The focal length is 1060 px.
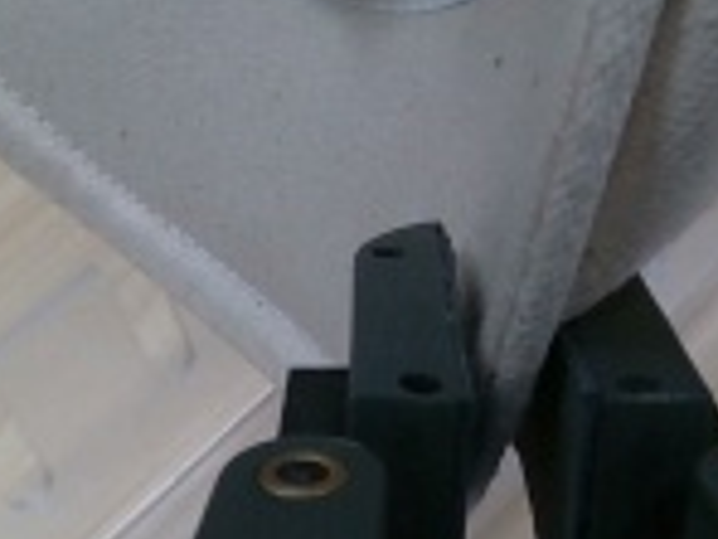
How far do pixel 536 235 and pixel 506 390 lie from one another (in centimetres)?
1.6

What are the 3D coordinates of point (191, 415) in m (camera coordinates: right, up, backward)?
(-0.038, -0.034, -0.244)

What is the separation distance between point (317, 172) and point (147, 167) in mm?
33

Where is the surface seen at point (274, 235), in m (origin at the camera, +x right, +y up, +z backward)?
(-0.013, 0.005, -0.160)

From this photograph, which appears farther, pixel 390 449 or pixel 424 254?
pixel 424 254

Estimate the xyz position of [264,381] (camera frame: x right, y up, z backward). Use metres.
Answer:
(-0.022, -0.027, -0.255)

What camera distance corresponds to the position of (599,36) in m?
0.08

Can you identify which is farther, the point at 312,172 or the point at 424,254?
the point at 312,172

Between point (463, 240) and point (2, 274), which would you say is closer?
point (463, 240)

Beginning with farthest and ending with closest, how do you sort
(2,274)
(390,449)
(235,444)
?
(2,274) → (235,444) → (390,449)

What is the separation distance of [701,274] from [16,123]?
15.8 centimetres

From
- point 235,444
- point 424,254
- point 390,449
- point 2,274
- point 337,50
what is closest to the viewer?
point 390,449

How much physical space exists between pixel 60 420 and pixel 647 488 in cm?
15.8

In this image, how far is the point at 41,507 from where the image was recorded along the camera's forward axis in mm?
223

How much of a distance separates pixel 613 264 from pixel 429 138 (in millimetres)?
46

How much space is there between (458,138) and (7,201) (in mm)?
223

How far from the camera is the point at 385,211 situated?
0.14 metres

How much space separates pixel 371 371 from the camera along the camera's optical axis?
0.09 metres

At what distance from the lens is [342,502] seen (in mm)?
72

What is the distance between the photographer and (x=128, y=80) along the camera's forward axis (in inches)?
6.88

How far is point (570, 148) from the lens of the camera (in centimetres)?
8.6

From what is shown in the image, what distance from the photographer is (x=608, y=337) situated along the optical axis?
0.09 meters

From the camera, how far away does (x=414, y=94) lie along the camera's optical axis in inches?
5.49
